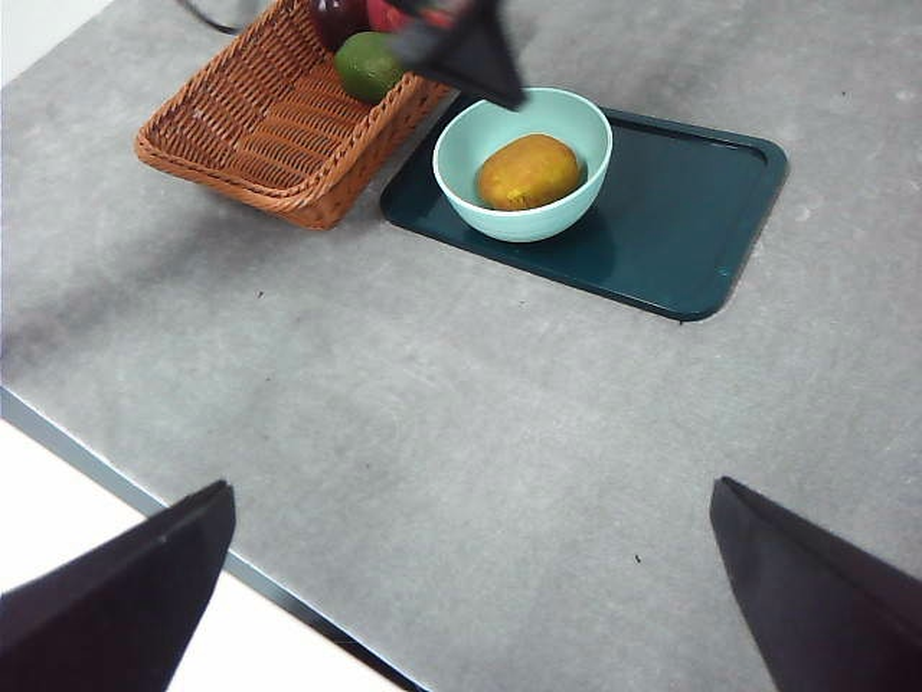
The sideways direction that takes the gripper away from the mint-green bowl near (522, 222) is left.
With the camera unmoved, the horizontal direction the dark rectangular plate near (677, 216) must move in to be centred is left.
Moving the dark rectangular plate near (677, 216) over to the brown-orange fruit requires a horizontal shift in the frame to the left.
